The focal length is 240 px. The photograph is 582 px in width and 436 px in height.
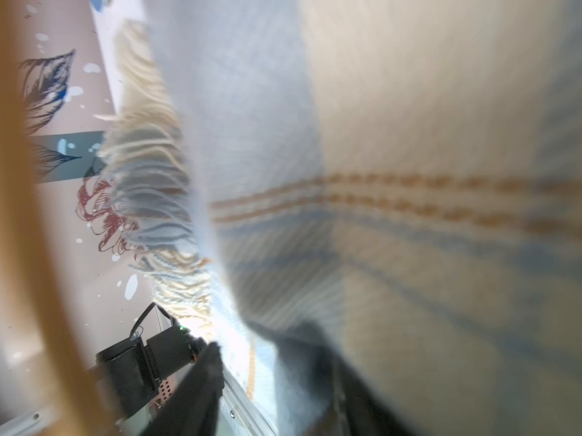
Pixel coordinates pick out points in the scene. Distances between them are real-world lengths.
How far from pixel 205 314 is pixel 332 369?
160 mm

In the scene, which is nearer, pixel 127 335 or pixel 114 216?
pixel 114 216

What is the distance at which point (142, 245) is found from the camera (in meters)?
0.215

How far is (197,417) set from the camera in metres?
0.068

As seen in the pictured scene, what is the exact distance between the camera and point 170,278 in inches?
8.59

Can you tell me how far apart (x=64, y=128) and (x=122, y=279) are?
1.139 feet

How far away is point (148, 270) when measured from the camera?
22.2cm

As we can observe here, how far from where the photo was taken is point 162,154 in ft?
0.609

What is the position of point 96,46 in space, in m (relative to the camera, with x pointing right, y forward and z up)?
(-0.393, 0.464, 0.323)

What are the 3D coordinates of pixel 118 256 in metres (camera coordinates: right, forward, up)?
(-0.430, 0.583, -0.089)

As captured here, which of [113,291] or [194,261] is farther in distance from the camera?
[113,291]

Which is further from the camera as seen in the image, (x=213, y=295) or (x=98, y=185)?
(x=98, y=185)

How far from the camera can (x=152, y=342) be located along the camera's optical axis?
0.363m

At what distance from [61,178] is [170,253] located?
46.2cm

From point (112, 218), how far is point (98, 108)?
0.744ft

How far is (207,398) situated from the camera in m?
0.075

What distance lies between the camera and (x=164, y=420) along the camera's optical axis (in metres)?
0.059
